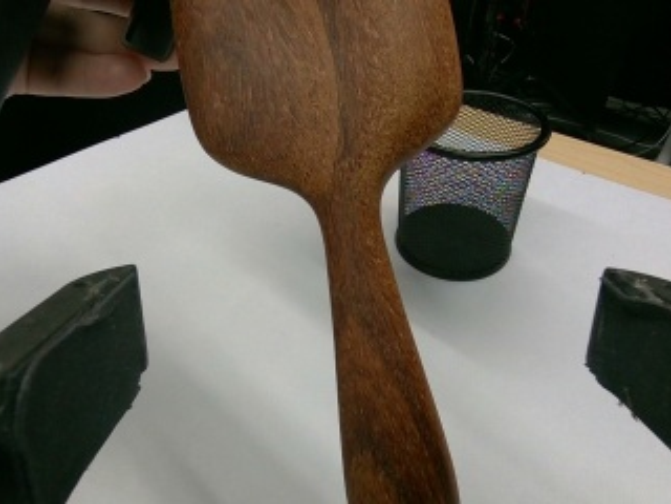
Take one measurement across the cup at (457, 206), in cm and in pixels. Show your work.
Actual size ≈ 12.7 cm
Edges: (434, 276), (495, 93)
Size in pixels = √((495 - 434)² + (276 - 93)²) = 193 px
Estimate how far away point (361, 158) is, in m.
0.12
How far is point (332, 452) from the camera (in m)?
0.23
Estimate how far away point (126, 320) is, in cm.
7.9
